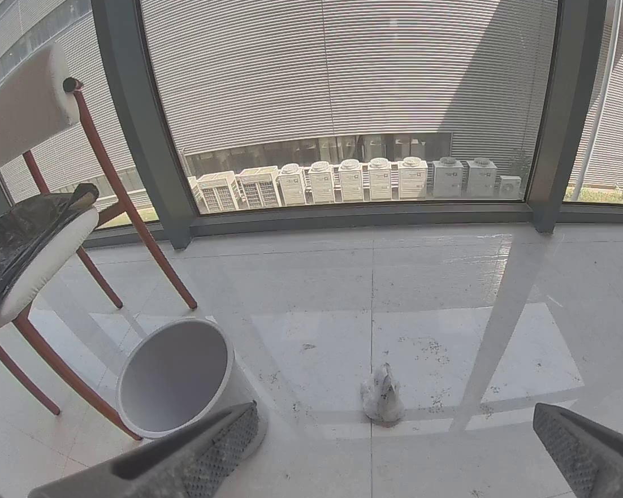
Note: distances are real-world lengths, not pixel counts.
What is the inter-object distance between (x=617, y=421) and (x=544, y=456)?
210 mm

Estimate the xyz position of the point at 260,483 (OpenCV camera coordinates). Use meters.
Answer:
(-0.129, 0.453, 0.492)

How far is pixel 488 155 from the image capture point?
0.933 m

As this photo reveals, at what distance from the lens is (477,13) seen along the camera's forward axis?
68.1 cm

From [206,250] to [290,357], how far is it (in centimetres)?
65.9

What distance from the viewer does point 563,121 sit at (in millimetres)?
664

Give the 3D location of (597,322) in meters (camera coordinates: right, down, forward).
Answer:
(0.768, 0.200, 0.533)

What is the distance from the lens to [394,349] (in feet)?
2.193

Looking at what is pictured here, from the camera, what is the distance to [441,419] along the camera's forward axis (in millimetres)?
500

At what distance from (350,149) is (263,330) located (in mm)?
690

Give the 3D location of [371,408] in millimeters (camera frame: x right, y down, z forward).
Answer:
(108, 324, 535)

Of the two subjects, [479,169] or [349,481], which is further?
[479,169]

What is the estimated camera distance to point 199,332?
55.3 cm

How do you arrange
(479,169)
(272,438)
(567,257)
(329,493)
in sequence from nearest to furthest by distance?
(329,493) → (272,438) → (567,257) → (479,169)

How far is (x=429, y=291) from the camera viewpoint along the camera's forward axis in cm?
78.8

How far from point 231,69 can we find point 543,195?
121.8 cm

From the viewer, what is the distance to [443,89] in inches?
33.54

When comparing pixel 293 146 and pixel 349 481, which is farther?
pixel 293 146

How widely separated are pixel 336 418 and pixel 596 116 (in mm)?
1339

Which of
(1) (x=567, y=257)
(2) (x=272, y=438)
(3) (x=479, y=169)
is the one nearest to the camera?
(2) (x=272, y=438)

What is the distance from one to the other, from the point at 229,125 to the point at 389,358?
3.227ft

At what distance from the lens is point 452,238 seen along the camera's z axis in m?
0.959

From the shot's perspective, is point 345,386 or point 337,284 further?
point 337,284
